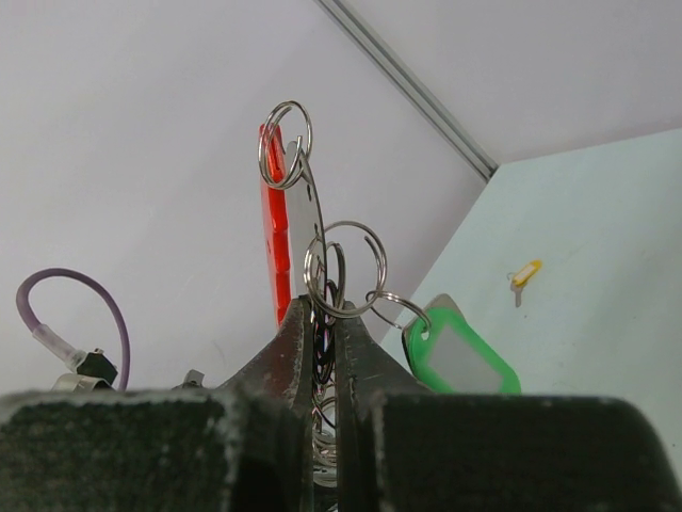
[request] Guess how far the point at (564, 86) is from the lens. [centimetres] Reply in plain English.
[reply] Looking through the camera, the point at (564, 86) is about 68.9 cm away.
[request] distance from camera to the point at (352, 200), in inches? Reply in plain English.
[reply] Along the camera's viewing axis, the point at (352, 200) is 34.7 in out.
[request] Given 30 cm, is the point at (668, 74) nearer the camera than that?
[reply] no
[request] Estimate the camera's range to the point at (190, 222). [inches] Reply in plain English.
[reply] The camera is separated from the point at (190, 222) by 30.3 in.
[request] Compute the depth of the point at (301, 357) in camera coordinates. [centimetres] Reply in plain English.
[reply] From the lens, the point at (301, 357) is about 9.6 cm away.
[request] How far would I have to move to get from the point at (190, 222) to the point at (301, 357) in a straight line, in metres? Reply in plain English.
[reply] The point at (190, 222) and the point at (301, 357) are 0.722 m apart.
